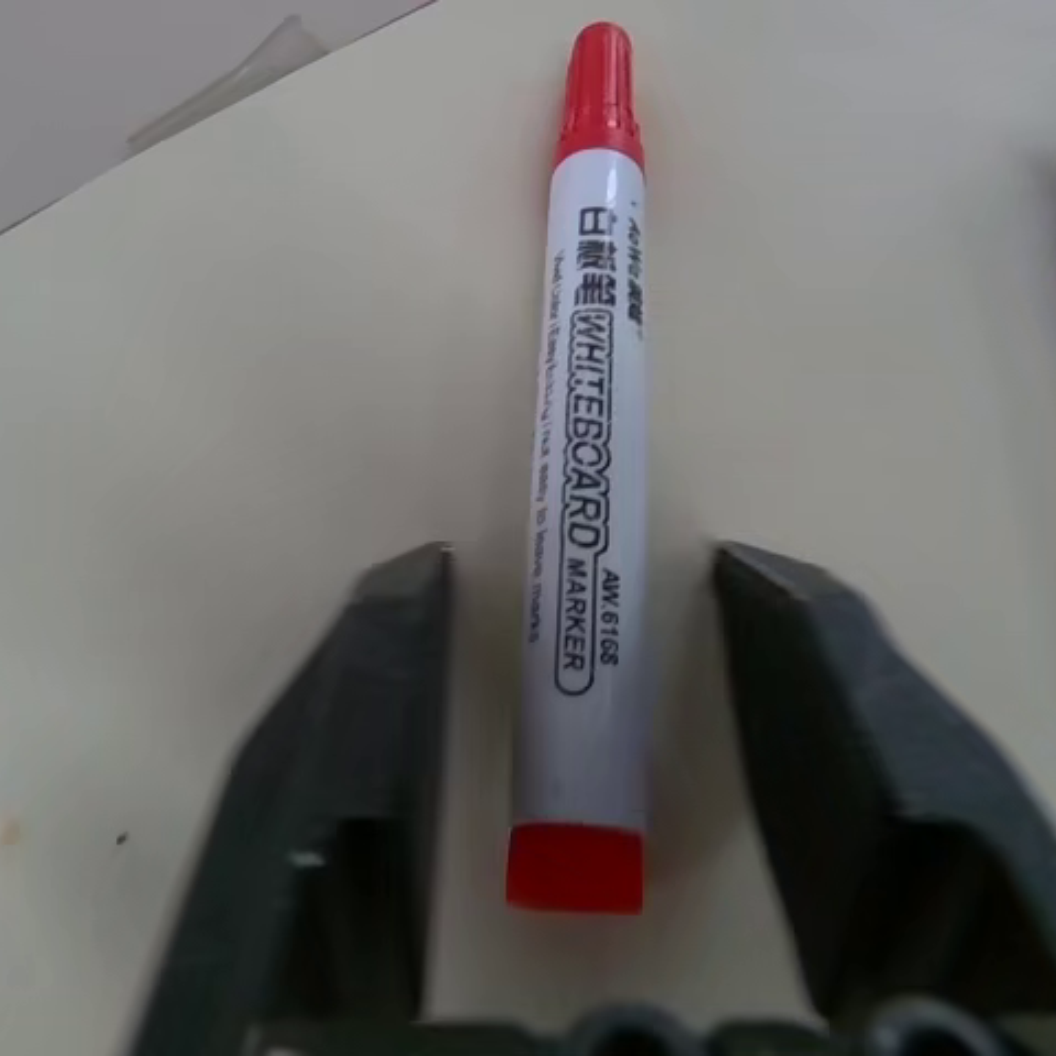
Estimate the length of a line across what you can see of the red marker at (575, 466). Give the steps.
Actual size ≈ 1.4 cm
Opposite edges: (532, 465), (644, 470)
Size in the image = √((644 - 532)² + (470 - 465)²) = 112 px
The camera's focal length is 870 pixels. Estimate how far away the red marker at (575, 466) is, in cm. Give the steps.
Distance from the camera = focal length × actual size / size in the image = 870 × 1.4 / 112 = 10.9 cm
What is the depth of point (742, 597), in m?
0.10
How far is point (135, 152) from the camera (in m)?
0.14
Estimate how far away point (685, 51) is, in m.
0.14
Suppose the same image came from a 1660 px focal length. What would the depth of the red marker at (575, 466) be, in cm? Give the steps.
Distance from the camera = focal length × actual size / size in the image = 1660 × 1.4 / 112 = 20.8 cm
